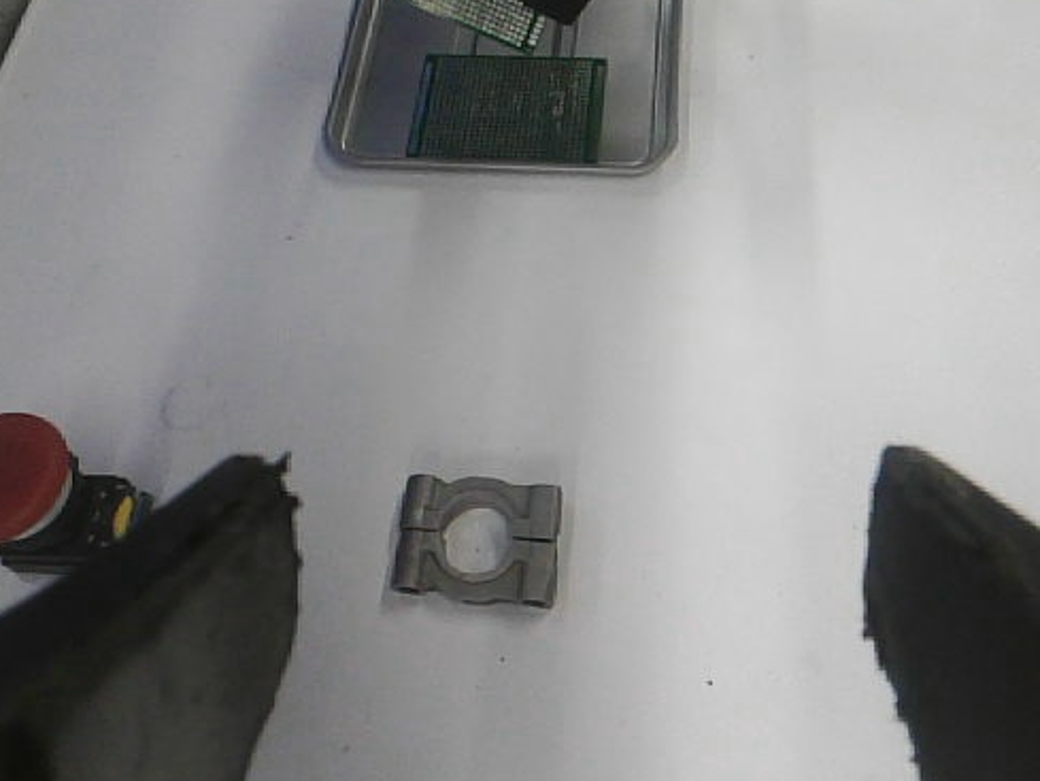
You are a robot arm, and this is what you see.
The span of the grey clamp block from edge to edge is 0.050 m.
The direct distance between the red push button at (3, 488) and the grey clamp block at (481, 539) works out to 0.138 m.
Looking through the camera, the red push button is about 0.278 m away.
